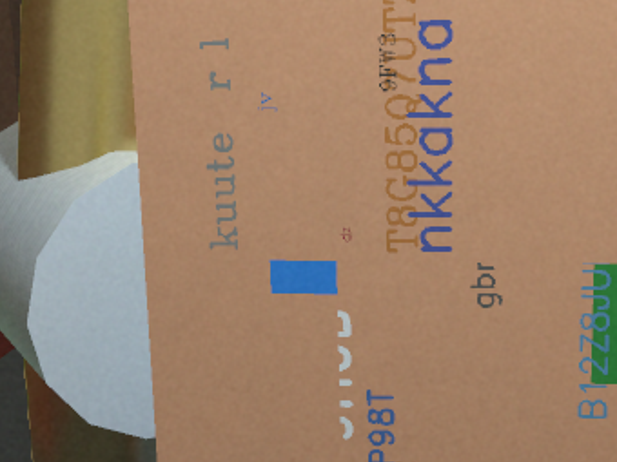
- distance from camera to the spot at pixel 313,303: 270 millimetres
- the spot at pixel 543,191 depth (from camera): 258 millimetres
- measured depth of the spot at pixel 57,377: 508 millimetres
- the spot at pixel 467,37 depth estimate: 252 millimetres
- the spot at pixel 574,35 distance from lens: 250 millimetres
